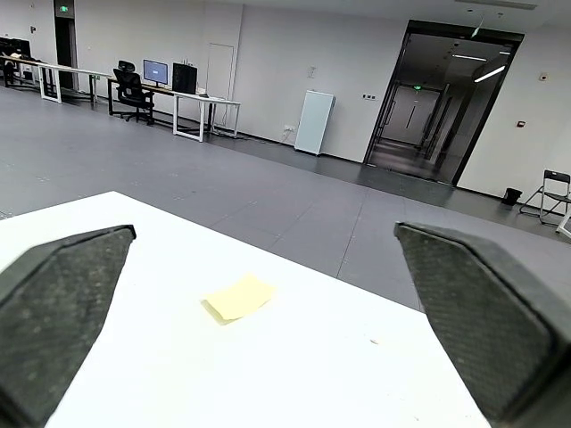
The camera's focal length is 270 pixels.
What's the z-distance of the yellow sticky note from the camera?
a: 1324 millimeters
b: 338 millimeters
c: 840 millimeters
d: 533 millimeters
=> b
How big is the yellow sticky note along its longest side?
a: 75 millimeters
b: 33 millimeters
c: 50 millimeters
=> a
